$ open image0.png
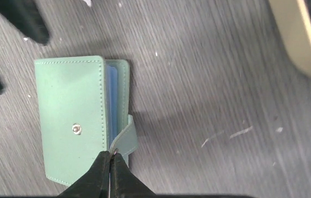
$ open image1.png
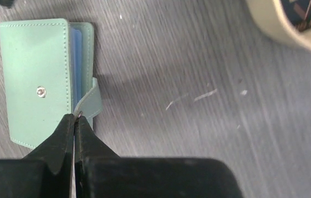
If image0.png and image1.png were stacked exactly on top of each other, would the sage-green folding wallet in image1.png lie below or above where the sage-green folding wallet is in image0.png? above
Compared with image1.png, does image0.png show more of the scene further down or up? up
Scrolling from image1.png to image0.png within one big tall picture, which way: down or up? up
